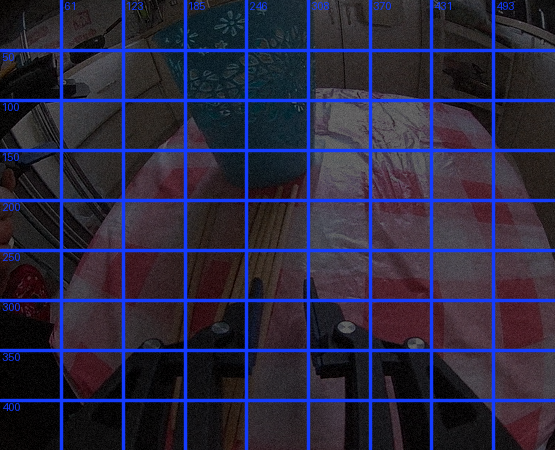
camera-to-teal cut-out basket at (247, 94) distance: 13 cm
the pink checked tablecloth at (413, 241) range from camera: 14 cm
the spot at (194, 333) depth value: 13 cm
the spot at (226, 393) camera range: 10 cm
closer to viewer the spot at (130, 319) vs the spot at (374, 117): the spot at (130, 319)
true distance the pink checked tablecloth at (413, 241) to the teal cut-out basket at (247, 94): 15 cm
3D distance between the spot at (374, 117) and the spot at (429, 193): 15 cm
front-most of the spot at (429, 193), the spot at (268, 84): the spot at (268, 84)
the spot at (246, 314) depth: 9 cm
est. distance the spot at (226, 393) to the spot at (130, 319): 10 cm
